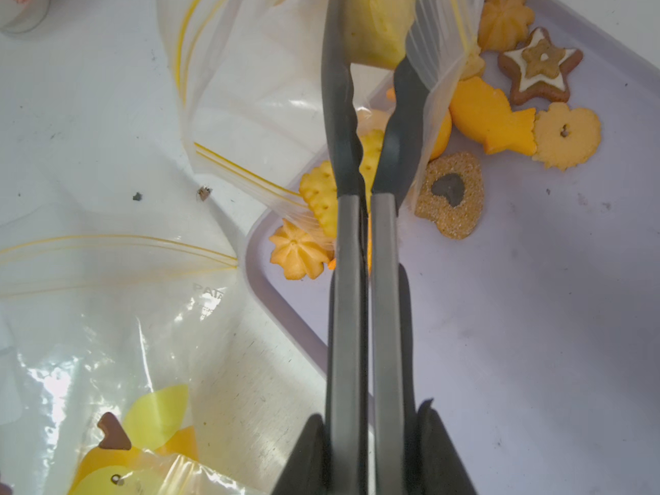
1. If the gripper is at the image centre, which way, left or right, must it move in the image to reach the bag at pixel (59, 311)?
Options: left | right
left
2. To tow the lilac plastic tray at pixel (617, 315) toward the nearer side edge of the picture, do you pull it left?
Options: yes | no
no
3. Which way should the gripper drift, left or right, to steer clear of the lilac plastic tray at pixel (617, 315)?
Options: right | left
left
